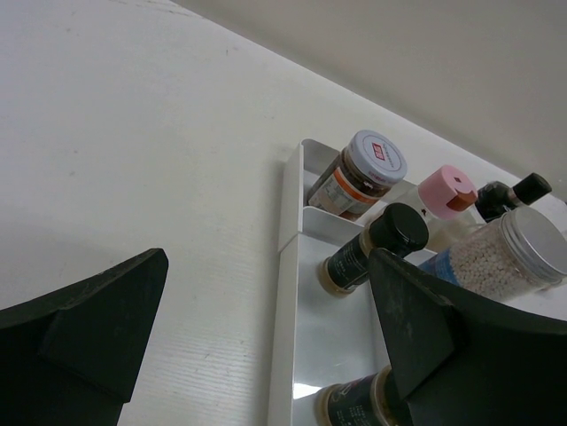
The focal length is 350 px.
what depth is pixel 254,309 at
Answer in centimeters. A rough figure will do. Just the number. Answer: 29
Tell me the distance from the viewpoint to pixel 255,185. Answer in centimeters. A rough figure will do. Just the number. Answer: 37
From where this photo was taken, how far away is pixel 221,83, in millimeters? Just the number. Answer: 446
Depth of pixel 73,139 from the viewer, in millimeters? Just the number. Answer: 303
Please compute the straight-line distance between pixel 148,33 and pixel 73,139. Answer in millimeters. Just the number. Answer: 216
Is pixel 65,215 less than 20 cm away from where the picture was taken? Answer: No
